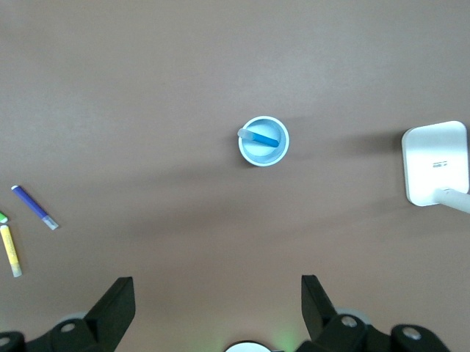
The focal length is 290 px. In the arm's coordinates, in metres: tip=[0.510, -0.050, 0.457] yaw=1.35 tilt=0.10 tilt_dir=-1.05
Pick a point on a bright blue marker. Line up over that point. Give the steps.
Bright blue marker: at (244, 133)
Going straight down, the gripper lands at: (245, 165)
Error right in the picture ≈ -0.001 m
Error up in the picture ≈ 0.069 m
Picture right, in the arm's axes = (cos(yaw), sin(yaw)) = (cos(1.35), sin(1.35)) = (0.219, 0.976)
Picture up, in the arm's axes = (-sin(yaw), cos(yaw)) = (-0.976, 0.219)
Move = error right × picture right + error up × picture up = -0.001 × (0.219, 0.976) + 0.069 × (-0.976, 0.219) = (-0.068, 0.014) m
Goal = tip + move = (0.510, -0.050) + (-0.068, 0.014) = (0.442, -0.036) m
Length of the move = √((-0.068)² + 0.014²) = 0.069 m
Lined up already (within 0.02 m)? 0.069 ≥ 0.02, so no
